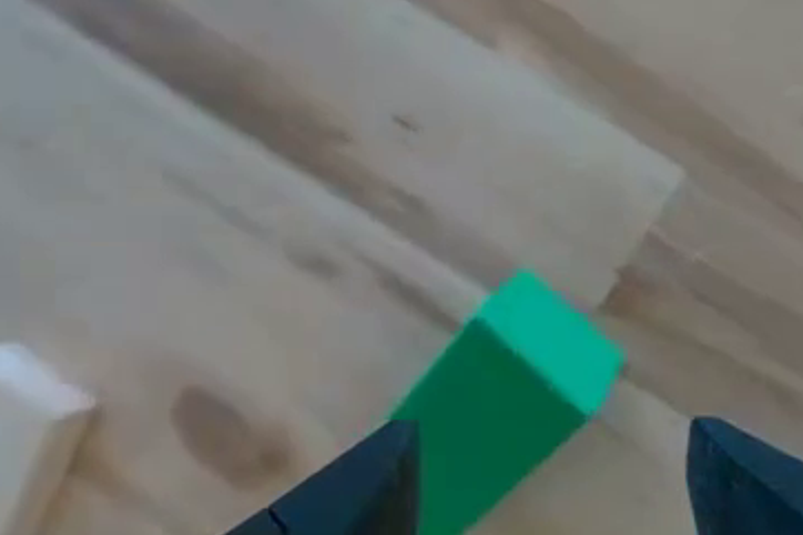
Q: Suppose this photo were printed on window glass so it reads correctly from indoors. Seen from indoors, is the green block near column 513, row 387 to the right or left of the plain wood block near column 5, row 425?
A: right
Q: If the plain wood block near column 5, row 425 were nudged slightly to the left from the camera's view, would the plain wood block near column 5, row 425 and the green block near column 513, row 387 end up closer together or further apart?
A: further apart
